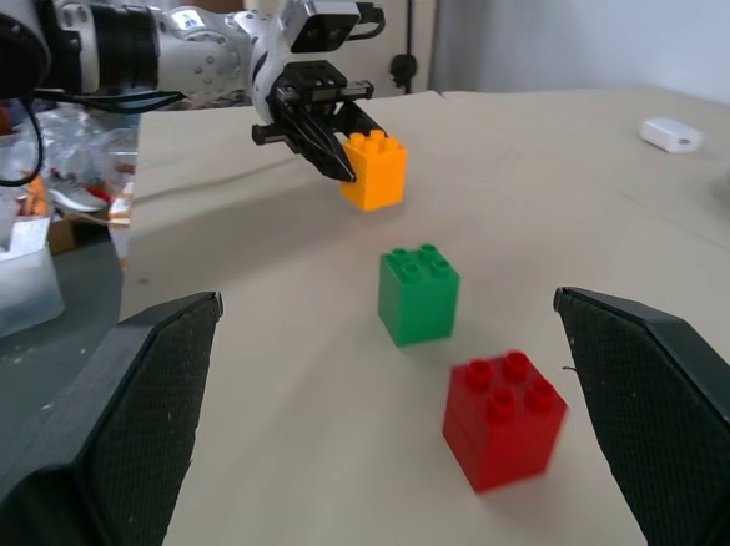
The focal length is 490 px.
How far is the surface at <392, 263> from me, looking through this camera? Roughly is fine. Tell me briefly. Close to 252 millimeters.
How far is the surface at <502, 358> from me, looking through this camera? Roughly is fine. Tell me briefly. Close to 193 millimeters.
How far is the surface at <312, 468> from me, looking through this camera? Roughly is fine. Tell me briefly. Close to 193 millimeters.
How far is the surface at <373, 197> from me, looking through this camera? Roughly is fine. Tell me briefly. Close to 354 millimeters.
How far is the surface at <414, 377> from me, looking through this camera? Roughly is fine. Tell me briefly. Close to 237 millimeters.
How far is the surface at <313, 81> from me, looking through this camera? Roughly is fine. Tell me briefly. Close to 351 millimeters.
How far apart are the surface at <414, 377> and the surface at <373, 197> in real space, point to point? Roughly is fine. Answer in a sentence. I'd say 158 millimeters.
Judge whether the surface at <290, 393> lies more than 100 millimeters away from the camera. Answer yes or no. Yes
